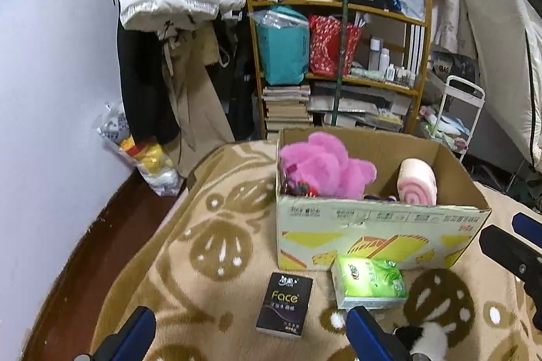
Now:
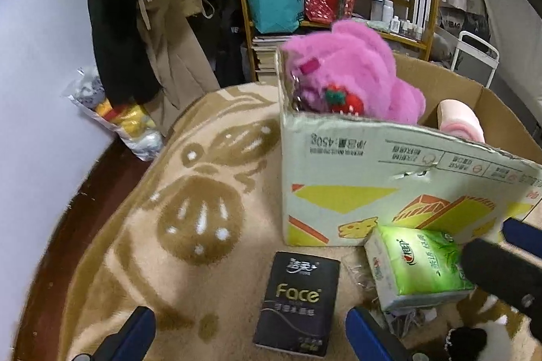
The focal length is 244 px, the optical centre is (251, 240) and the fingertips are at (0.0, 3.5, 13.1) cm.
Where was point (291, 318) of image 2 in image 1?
[280, 311]
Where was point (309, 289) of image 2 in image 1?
[292, 294]
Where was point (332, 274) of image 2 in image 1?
[307, 286]
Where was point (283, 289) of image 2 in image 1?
[275, 294]
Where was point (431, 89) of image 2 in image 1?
[394, 151]
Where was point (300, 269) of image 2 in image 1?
[287, 283]
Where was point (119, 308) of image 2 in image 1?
[158, 310]
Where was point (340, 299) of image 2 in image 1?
[312, 301]
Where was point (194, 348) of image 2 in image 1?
[215, 335]
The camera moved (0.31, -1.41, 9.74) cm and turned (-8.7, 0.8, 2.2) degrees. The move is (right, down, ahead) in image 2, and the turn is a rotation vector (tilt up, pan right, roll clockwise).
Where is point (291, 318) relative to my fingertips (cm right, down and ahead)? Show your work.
In image 1: (280, 311)
Lens distortion: small
Corrected for the turn = (280, 311) rotated by (8.7, -0.8, -2.2) degrees = (278, 271)
Parallax in y = 271 - 318 = -47 px
Pixels from centre = 271 - 240 = 31 px
Depth = (focal length * move down - pixels from centre * move ahead) / parallax = (244 * (-1.41) - 31 * 9.74) / (-47) = (-344.04 - 301.94) / (-47) = -645.98 / (-47) = 13.7 cm
Right of the camera ~ 2.4 cm
Down from the camera ~ 4.6 cm
Offset = (right, down, depth) - fingertips = (2.4, 4.6, 13.7) - (0.0, 3.5, 13.1) = (2.4, 1.1, 0.6) cm
Would closing now pinch that exact spot? maybe
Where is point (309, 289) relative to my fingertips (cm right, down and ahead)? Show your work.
In image 1: (292, 294)
Lens distortion: small
Corrected for the turn = (292, 294) rotated by (8.7, -0.8, -2.2) degrees = (289, 255)
Parallax in y = 255 - 289 = -34 px
Pixels from centre = 255 - 240 = 15 px
Depth = (focal length * move down - pixels from centre * move ahead) / parallax = (244 * (-1.41) - 15 * 9.74) / (-34) = (-344.04 - 146.1) / (-34) = -490.14 / (-34) = 14.4 cm
Right of the camera ~ 3.6 cm
Down from the camera ~ 3.0 cm
Offset = (right, down, depth) - fingertips = (3.6, 3.0, 14.4) - (0.0, 3.5, 13.1) = (3.6, -0.5, 1.3) cm
Would closing now pinch that exact spot? maybe
